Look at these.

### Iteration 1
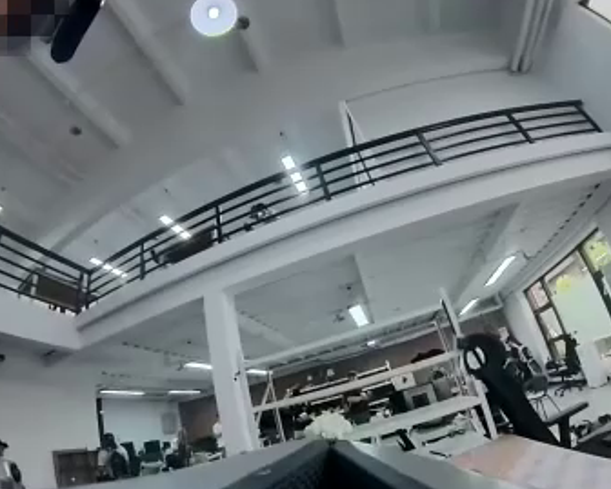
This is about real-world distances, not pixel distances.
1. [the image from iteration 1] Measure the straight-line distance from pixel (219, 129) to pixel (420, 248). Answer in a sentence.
A straight line from pixel (219, 129) to pixel (420, 248) would be 3.48 m long.

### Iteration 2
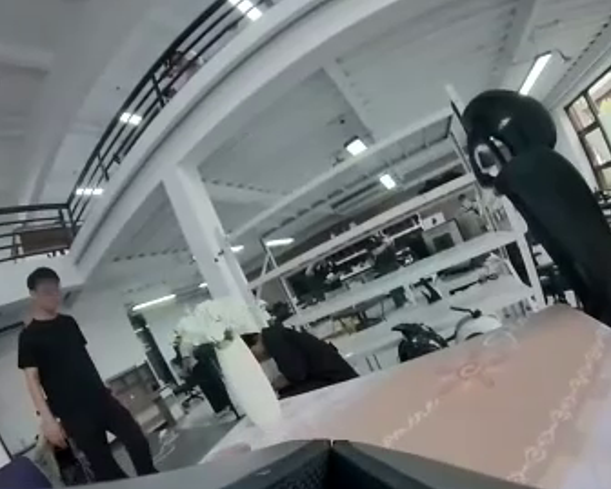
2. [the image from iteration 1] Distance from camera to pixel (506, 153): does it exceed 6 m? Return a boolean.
False
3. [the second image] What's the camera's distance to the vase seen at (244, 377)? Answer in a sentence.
Looking through the camera, the vase seen at (244, 377) is about 0.47 m away.
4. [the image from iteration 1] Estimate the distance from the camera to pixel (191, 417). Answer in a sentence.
Seen from the camera, pixel (191, 417) lies at a depth of 5.54 m.
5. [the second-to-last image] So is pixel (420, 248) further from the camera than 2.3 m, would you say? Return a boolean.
True
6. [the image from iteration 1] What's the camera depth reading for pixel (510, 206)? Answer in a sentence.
Judging by eye, pixel (510, 206) is 2.62 m from the camera.
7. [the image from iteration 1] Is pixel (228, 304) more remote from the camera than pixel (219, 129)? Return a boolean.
False
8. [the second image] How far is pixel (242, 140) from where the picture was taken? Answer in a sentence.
Looking through the camera, pixel (242, 140) is about 2.83 m away.
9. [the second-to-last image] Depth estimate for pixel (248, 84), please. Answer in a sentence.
Measured from the camera, pixel (248, 84) is 4.54 m away.
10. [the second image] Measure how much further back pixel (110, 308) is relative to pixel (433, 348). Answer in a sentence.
The difference in camera distance, pixel (110, 308) minus pixel (433, 348), is 3.00 m.
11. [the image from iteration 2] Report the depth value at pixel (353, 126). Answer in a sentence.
Pixel (353, 126) is at a depth of 3.34 m.
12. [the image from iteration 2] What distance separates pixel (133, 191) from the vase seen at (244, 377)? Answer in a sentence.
The distance separating pixel (133, 191) and the vase seen at (244, 377) is roughly 2.70 m.
